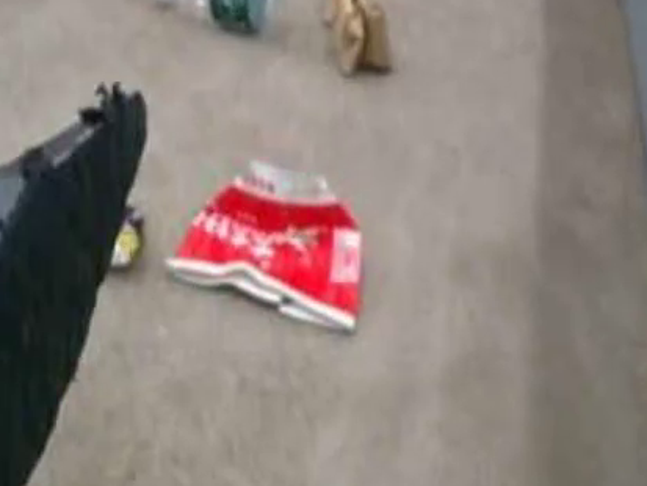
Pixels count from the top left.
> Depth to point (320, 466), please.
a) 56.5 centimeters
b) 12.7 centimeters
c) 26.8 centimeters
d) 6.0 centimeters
a) 56.5 centimeters
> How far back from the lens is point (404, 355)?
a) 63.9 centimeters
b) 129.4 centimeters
a) 63.9 centimeters
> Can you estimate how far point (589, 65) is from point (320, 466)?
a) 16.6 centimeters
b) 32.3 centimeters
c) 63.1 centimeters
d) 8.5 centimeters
c) 63.1 centimeters
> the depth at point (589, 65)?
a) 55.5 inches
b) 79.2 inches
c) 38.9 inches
c) 38.9 inches
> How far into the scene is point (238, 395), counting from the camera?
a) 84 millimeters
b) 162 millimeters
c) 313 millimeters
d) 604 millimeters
d) 604 millimeters
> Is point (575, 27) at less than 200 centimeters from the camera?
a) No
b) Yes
b) Yes
